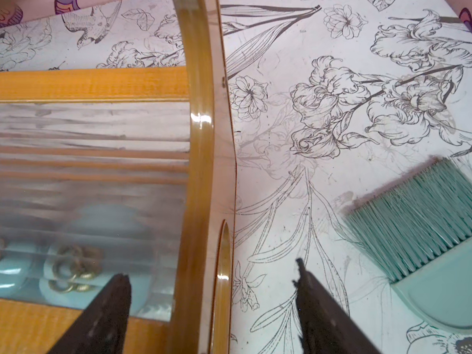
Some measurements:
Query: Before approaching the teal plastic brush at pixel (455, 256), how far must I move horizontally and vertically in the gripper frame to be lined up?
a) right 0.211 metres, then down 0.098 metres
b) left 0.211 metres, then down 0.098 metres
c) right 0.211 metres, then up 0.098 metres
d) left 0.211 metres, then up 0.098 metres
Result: a
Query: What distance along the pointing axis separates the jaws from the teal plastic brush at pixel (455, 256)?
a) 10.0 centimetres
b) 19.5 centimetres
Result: a
